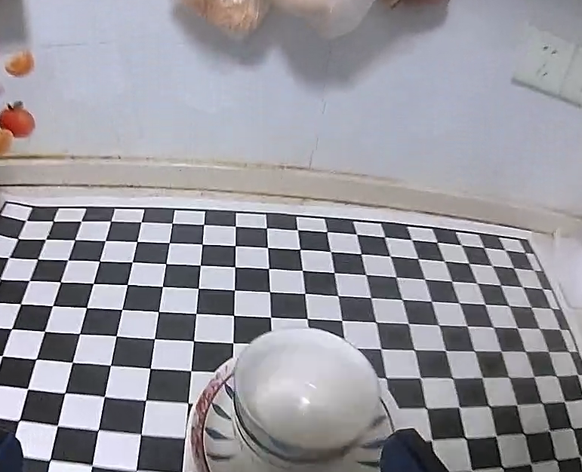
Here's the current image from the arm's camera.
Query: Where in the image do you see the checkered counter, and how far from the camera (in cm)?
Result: (121, 301), 54 cm
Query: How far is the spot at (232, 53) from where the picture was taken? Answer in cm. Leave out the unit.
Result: 62
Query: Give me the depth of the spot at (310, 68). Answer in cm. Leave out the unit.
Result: 65
